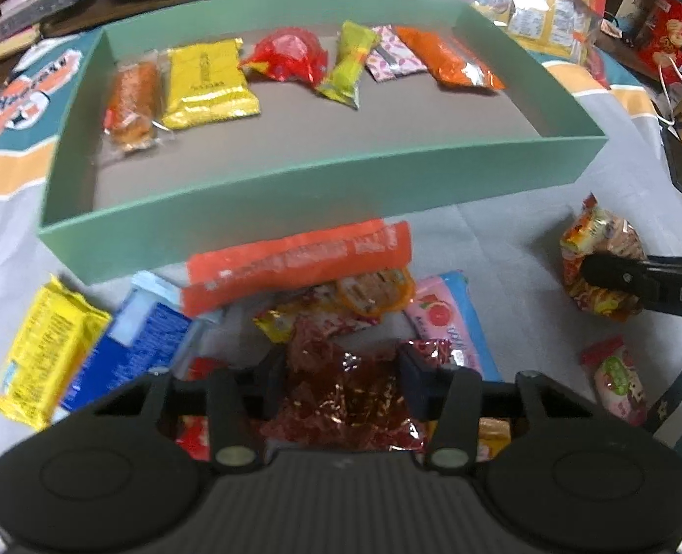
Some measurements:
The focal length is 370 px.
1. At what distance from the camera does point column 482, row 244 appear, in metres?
0.224 metres or so.
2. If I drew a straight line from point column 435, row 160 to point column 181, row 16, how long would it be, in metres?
0.271 metres or so.
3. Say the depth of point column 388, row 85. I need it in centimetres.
The depth is 28.5 centimetres.
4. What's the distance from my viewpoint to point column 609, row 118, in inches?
Estimated at 13.1 inches.
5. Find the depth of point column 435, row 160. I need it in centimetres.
It's 18.6 centimetres away.
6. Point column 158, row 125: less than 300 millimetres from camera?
yep
